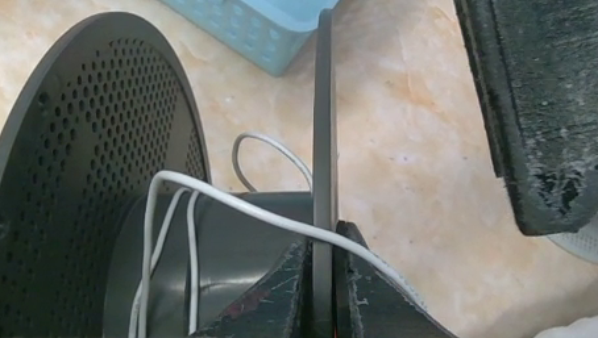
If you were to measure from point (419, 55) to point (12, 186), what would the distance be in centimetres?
40.2

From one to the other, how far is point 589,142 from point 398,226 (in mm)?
336

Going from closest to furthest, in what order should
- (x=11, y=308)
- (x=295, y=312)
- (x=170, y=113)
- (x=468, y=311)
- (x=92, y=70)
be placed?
(x=295, y=312) → (x=11, y=308) → (x=92, y=70) → (x=170, y=113) → (x=468, y=311)

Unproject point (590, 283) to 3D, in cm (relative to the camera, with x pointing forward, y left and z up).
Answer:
(45.1, -24.1, -9.4)

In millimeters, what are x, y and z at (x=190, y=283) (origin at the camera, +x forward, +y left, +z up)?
(170, 31, -33)

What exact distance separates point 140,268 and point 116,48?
68mm

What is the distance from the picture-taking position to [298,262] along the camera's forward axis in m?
0.113

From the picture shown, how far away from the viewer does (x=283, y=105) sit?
1.423ft

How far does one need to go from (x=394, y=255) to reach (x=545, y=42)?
0.338 m

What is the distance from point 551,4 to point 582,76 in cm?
1.3

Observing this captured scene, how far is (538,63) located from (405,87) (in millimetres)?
386

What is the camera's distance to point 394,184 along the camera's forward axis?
0.435 metres

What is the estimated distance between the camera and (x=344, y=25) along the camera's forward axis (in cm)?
47.5

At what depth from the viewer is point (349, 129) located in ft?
1.448

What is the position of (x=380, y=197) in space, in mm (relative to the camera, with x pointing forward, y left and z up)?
(428, -62, -22)

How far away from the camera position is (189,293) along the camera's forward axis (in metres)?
0.169

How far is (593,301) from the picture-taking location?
44.4 centimetres

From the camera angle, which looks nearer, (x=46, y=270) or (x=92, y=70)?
(x=46, y=270)

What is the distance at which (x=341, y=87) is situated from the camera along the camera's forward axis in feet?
1.487

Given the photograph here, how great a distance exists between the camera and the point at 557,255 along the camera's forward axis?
45.1 cm

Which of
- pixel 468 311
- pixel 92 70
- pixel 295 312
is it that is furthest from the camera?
pixel 468 311

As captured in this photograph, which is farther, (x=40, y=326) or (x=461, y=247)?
(x=461, y=247)

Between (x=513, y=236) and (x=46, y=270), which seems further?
(x=513, y=236)
